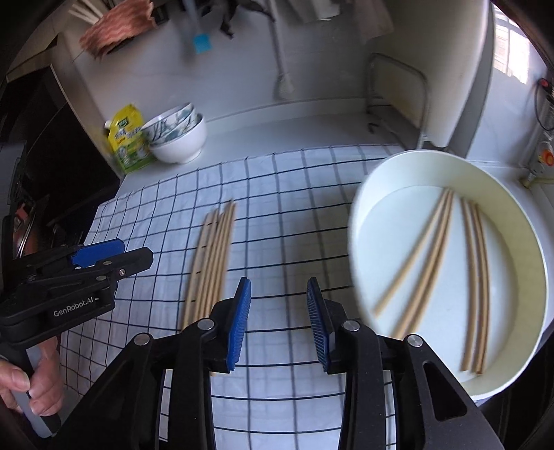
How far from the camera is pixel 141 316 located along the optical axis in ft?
0.788

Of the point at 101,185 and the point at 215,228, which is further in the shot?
the point at 101,185

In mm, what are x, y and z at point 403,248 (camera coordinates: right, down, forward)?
(140, 14, 209)

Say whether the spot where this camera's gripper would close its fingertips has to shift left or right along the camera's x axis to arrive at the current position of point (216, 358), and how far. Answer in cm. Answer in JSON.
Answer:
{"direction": "left", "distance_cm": 2.2}

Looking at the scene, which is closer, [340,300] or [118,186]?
[340,300]

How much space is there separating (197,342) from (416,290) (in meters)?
0.207

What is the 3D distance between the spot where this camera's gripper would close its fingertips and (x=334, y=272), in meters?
0.125

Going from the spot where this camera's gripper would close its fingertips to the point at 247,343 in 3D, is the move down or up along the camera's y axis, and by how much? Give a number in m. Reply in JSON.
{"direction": "down", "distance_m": 0.080}

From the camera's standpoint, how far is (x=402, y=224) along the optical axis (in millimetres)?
225

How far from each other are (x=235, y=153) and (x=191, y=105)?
142mm

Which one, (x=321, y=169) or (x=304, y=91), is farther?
(x=304, y=91)

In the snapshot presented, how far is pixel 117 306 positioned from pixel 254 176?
1.026 feet

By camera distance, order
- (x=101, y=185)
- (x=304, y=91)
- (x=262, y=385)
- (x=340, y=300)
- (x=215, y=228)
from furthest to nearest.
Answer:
(x=101, y=185)
(x=304, y=91)
(x=215, y=228)
(x=340, y=300)
(x=262, y=385)

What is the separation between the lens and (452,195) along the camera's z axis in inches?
9.02

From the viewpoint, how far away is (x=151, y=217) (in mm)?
342

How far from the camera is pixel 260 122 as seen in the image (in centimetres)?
45.2

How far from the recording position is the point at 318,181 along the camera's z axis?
1.032 ft

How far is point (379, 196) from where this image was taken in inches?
9.58

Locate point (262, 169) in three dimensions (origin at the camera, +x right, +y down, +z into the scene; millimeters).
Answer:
(-25, -108, 333)

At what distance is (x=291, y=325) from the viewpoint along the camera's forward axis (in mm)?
212

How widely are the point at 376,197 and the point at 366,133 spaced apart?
0.740 feet

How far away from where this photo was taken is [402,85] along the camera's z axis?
0.822 feet

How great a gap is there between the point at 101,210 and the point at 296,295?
489 mm

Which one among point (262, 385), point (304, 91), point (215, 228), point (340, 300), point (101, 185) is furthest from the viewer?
point (101, 185)

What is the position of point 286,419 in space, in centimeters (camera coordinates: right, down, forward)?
(0.9, 18.2, 15.3)

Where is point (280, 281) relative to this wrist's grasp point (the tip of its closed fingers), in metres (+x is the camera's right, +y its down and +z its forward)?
(0.002, 0.016, 0.113)

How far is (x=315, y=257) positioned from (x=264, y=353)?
0.414 ft
